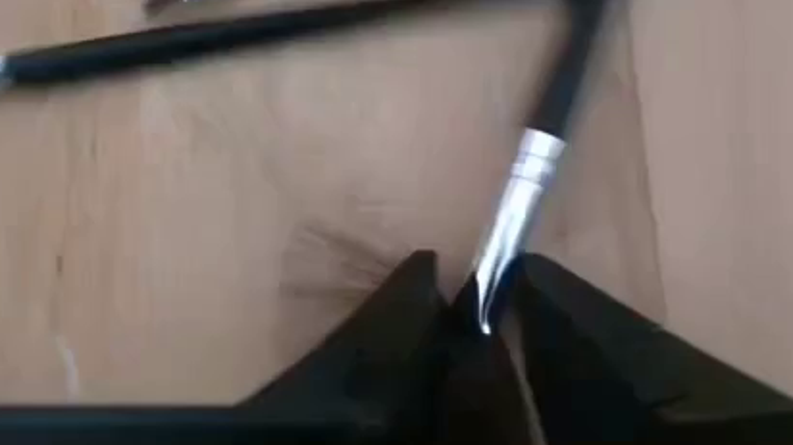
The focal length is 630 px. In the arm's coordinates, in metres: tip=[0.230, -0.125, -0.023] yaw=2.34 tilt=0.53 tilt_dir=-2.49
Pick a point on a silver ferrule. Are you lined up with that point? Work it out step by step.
Silver ferrule: pixel (543, 141)
Spot straight below the gripper: (480, 286)
Error right in the picture ≈ 0.010 m
Error up in the picture ≈ 0.024 m
Picture right, in the arm's axes = (cos(yaw), sin(yaw)) = (cos(2.34), sin(2.34)) = (-0.696, 0.718)
Picture up, in the arm's axes = (-sin(yaw), cos(yaw)) = (-0.718, -0.696)
Move = error right × picture right + error up × picture up = 0.010 × (-0.696, 0.718) + 0.024 × (-0.718, -0.696) = (-0.024, -0.010) m
Goal = tip + move = (0.230, -0.125) + (-0.024, -0.010) = (0.206, -0.135) m
Length of the move = √((-0.024)² + (-0.010)²) = 0.026 m
Lined up (within 0.02 m)? 0.026 ≥ 0.02, so no
